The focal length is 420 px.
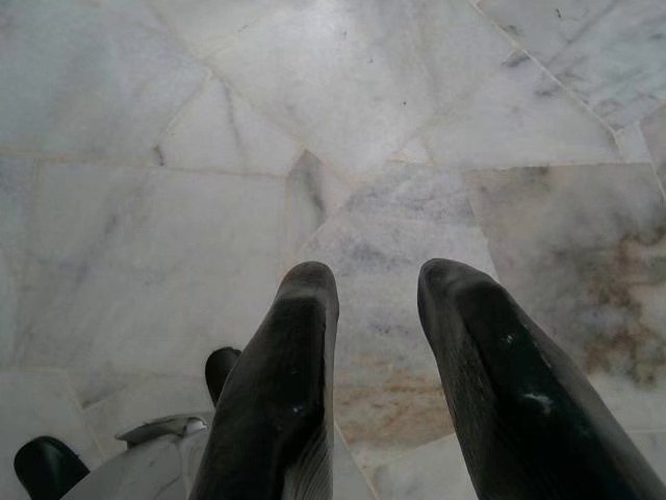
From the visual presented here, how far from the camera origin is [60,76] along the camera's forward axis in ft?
2.181

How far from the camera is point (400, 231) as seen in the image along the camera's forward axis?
67.6 centimetres

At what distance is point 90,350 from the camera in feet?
2.061

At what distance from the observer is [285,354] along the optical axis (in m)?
0.063

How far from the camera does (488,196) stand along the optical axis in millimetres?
693

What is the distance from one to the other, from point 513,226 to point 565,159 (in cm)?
15.0

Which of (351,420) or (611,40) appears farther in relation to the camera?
(611,40)

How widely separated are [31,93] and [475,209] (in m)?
0.731

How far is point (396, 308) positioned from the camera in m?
0.664

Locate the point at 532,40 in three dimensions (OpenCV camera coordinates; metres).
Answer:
(0.342, -0.357, 0.727)

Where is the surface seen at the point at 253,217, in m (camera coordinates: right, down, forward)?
(-0.128, -0.045, 0.662)

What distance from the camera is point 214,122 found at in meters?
0.673

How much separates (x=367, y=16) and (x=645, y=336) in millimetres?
705

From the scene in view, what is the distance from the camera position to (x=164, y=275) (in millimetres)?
646

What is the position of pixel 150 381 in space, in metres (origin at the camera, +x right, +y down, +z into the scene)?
(-0.276, 0.203, 0.628)

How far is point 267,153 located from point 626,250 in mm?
616

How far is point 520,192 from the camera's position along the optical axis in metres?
0.698

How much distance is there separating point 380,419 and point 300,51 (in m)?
0.604

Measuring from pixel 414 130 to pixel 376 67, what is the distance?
0.125 meters

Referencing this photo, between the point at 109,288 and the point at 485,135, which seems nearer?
the point at 109,288

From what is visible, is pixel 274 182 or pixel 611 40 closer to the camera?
pixel 274 182
